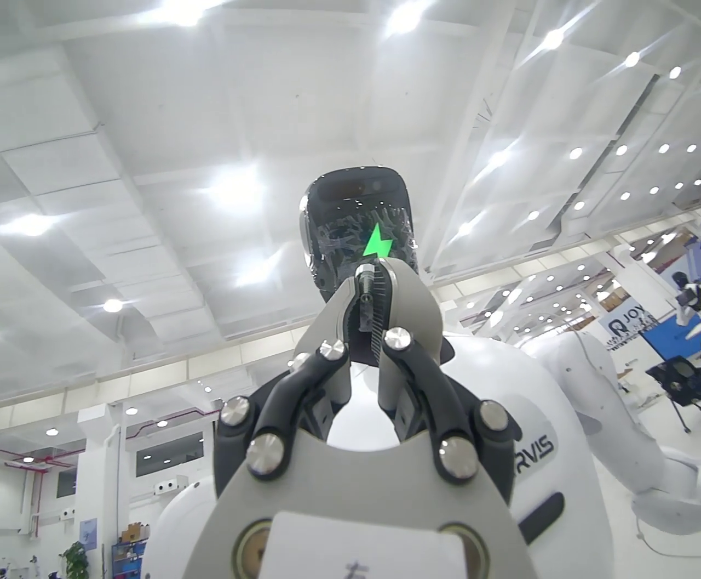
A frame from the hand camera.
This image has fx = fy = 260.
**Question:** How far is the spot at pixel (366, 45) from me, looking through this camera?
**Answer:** Roughly 2.844 metres from the viewpoint.

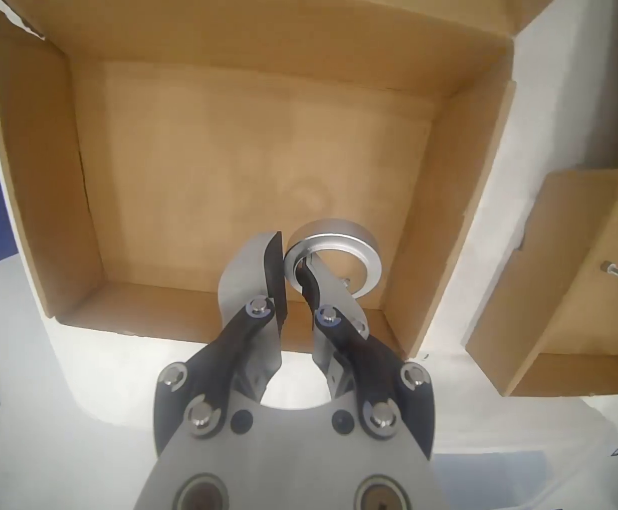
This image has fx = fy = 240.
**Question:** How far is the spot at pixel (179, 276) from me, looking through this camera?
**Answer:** Roughly 0.237 metres from the viewpoint.

